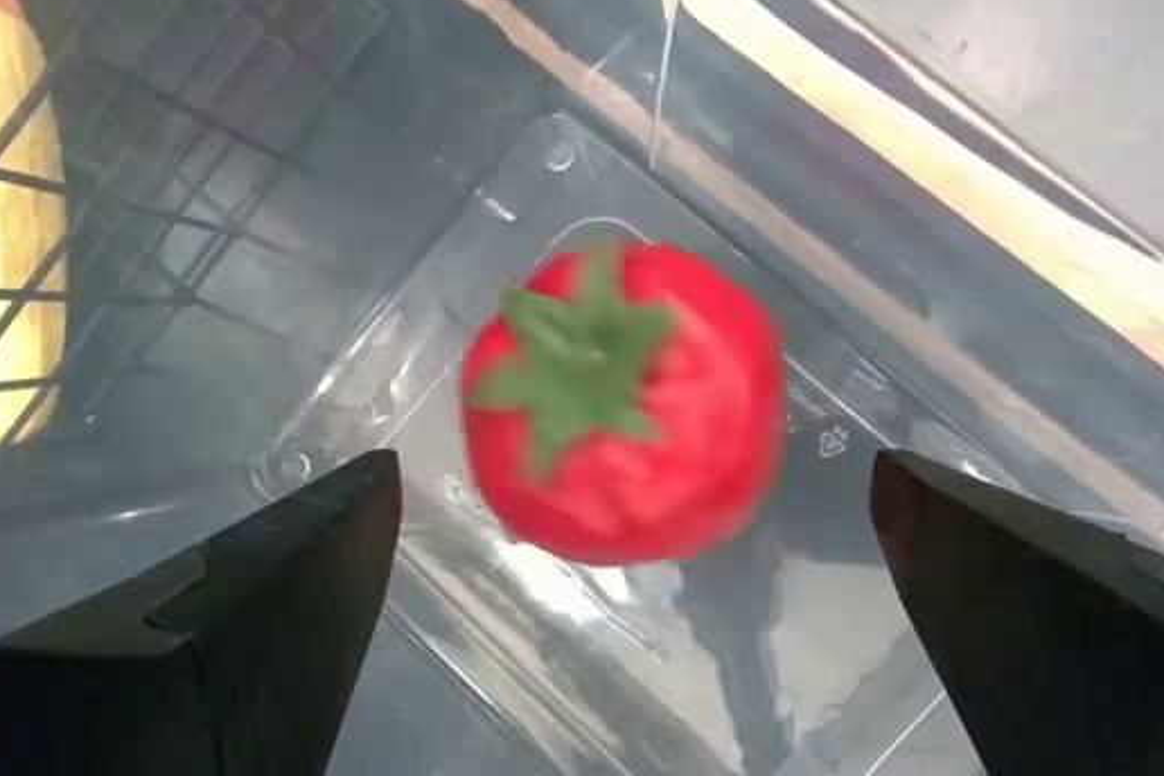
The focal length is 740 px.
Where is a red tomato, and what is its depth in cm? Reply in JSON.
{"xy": [623, 404], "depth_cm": 13.0}
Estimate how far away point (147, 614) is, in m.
0.061
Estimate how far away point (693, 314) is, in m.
0.132
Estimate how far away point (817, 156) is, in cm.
18.6
